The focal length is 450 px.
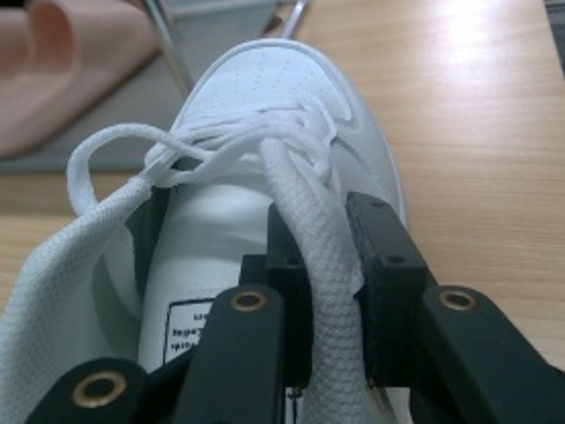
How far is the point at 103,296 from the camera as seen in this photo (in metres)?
0.108

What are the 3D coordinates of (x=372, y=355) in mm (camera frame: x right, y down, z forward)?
(16, 25, 78)

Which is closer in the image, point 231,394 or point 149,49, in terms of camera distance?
point 231,394

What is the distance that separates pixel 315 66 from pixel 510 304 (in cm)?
13.2

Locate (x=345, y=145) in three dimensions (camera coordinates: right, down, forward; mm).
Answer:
(21, -22, 147)

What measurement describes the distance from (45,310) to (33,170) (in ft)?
1.022

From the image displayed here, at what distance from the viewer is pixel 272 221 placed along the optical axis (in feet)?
0.317

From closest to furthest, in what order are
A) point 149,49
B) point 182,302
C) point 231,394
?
1. point 231,394
2. point 182,302
3. point 149,49

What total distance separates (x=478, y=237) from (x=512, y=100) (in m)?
0.112

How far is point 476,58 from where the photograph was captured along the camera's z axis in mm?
312

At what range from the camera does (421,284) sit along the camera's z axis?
0.076m

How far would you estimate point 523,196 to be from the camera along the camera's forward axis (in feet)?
0.727

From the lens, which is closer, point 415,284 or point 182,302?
point 415,284

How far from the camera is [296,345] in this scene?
0.081 meters

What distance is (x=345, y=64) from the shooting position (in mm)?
350

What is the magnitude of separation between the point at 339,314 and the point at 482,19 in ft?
1.143

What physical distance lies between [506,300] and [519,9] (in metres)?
0.268

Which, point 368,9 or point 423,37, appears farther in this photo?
point 368,9

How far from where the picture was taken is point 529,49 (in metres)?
0.304

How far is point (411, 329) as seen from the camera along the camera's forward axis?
77 mm

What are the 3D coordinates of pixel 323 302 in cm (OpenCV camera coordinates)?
(0.7, 1.6, 8.1)

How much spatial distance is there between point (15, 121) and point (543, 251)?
38.3 centimetres

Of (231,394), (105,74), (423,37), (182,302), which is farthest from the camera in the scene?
(105,74)
